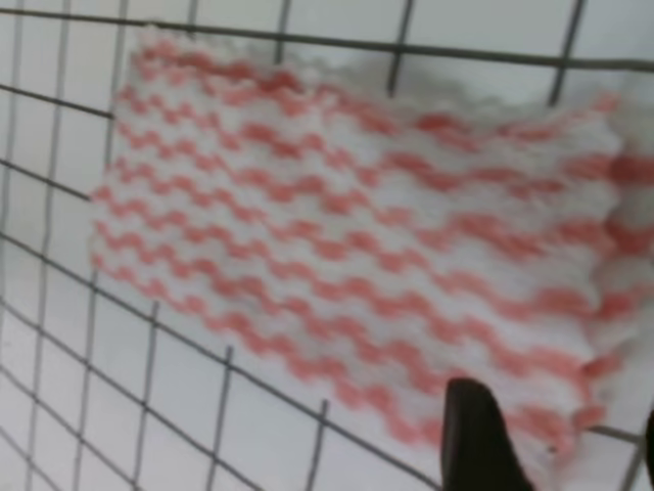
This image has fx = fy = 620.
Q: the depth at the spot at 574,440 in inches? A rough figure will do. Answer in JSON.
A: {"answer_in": 6}
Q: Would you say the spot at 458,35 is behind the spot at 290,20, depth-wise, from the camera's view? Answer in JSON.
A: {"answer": false}
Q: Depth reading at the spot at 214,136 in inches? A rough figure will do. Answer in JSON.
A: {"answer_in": 9}
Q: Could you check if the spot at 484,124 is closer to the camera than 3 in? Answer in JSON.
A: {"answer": false}
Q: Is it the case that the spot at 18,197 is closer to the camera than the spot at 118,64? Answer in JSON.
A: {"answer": false}
